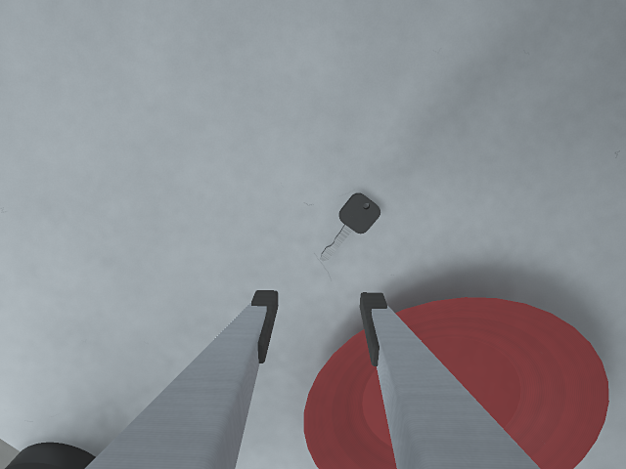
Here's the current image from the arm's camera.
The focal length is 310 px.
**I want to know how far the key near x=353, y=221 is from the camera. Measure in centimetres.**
19.1 cm

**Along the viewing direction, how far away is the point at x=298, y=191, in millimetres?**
189 mm

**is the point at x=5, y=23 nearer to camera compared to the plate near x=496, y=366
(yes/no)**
yes

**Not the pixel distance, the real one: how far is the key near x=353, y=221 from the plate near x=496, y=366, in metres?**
0.155 m

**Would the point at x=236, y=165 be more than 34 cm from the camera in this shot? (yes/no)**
no

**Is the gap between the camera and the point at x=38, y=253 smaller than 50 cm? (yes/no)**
yes

